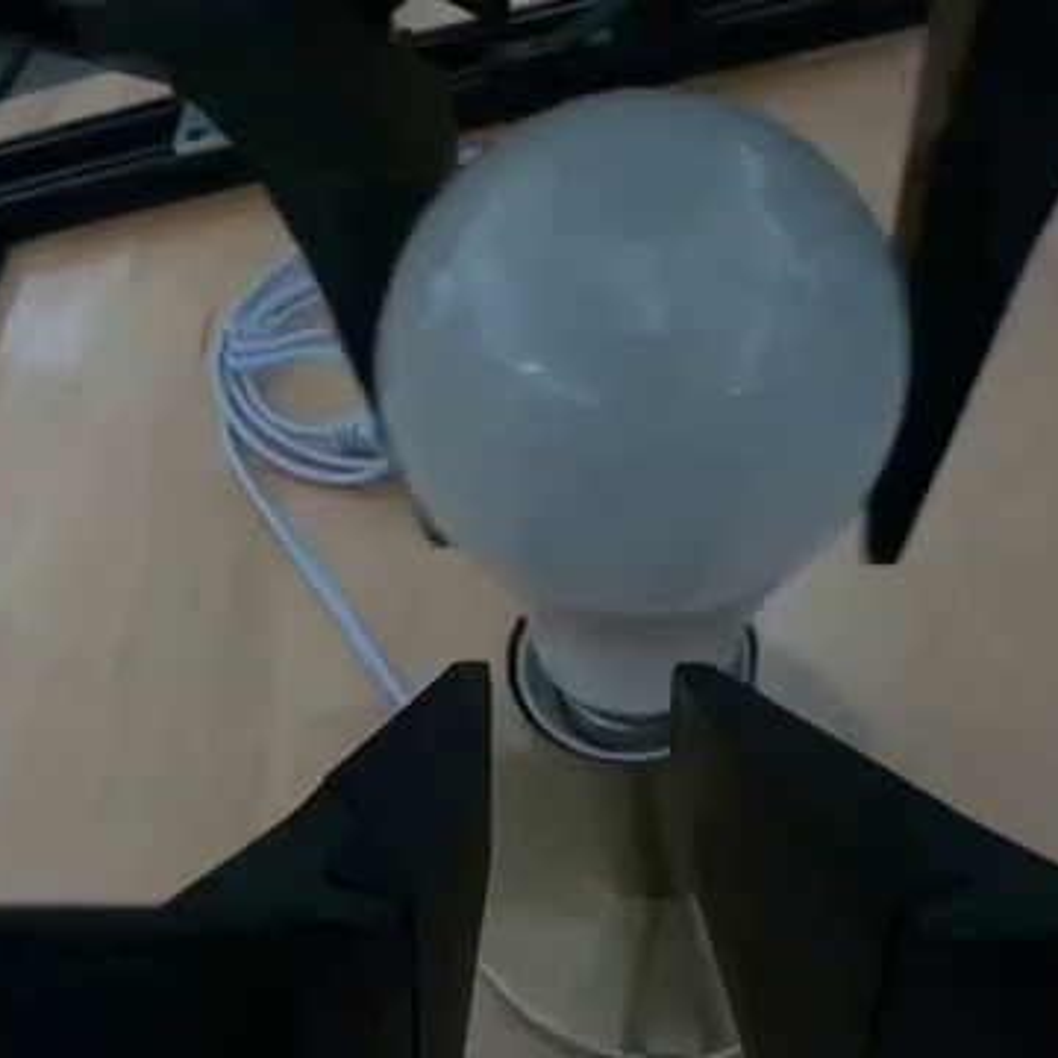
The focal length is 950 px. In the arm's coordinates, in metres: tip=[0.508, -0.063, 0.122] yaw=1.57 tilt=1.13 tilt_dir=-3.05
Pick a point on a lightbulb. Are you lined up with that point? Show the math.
Lightbulb: pixel (642, 327)
Spot straight below the gripper: (577, 701)
Offset right in the picture: about 0.013 m
Offset up in the picture: about 0.011 m
Picture right, in the arm's axes = (cos(yaw), sin(yaw)) = (cos(1.57), sin(1.57)) = (0.001, 1.000)
Picture up, in the arm's axes = (-sin(yaw), cos(yaw)) = (-1.000, 0.001)
Move = offset right * picture right + offset up * picture up = 0.013 * (0.001, 1.000) + 0.011 * (-1.000, 0.001) = (-0.011, 0.013) m
Goal = tip + move = (0.508, -0.063) + (-0.011, 0.013) = (0.497, -0.050) m
Length of the move = sqrt((-0.011)^2 + 0.013^2) = 0.017 m
Lined up (within 0.02 m)? 0.017 < 0.02, so yes
